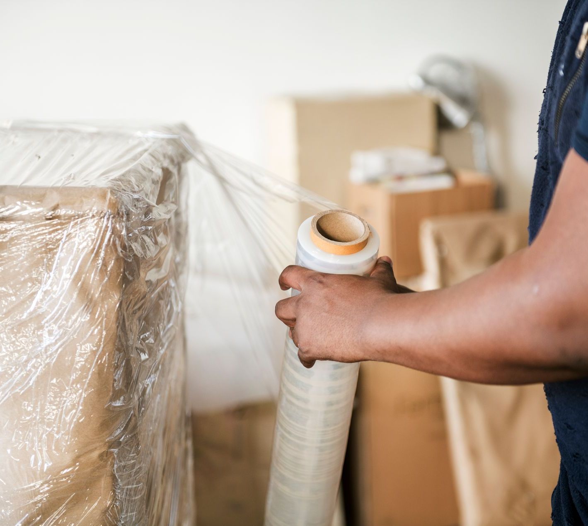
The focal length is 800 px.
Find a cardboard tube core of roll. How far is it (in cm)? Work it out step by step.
Position in the image: (339, 232)
Endpoints: (310, 227), (369, 237)
Apparent span = sqrt((369 - 310)**2 + (237 - 227)**2) = 60 px
Physical span ~ 7.8 cm
Distance = focal length * physical span / apparent span = 800 * 7.8 / 60 = 104.0 cm
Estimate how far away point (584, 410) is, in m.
1.04
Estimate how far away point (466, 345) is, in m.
0.90
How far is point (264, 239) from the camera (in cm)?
136.9
